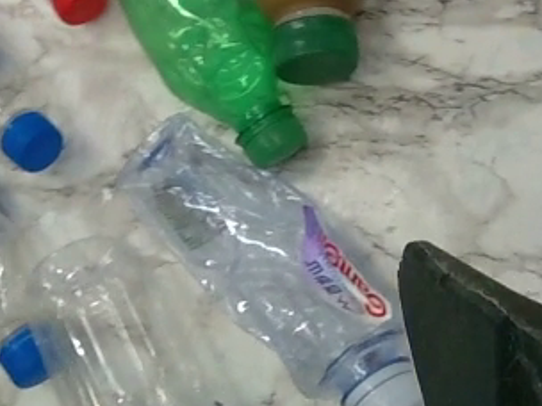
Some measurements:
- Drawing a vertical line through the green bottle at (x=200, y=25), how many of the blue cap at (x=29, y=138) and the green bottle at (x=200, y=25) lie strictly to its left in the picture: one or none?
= one
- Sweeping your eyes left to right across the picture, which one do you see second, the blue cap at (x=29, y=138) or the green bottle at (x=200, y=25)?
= the green bottle
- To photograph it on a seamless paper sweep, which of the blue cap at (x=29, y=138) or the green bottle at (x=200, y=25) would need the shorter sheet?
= the blue cap
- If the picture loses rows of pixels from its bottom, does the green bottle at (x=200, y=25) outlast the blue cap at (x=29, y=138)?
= yes
